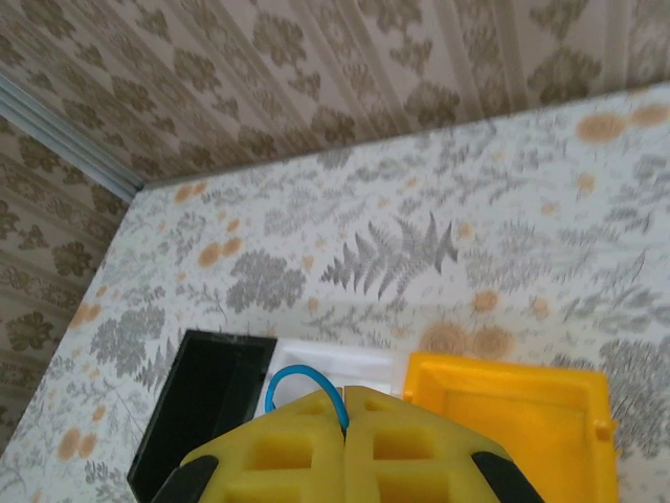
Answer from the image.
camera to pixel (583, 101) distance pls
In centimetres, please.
44.0 centimetres
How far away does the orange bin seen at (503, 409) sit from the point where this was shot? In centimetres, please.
31.5 centimetres
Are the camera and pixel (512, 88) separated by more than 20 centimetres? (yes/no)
yes
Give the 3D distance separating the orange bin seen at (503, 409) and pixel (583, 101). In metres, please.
0.342 metres
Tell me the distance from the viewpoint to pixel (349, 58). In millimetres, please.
467 millimetres
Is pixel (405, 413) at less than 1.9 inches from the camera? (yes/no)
no
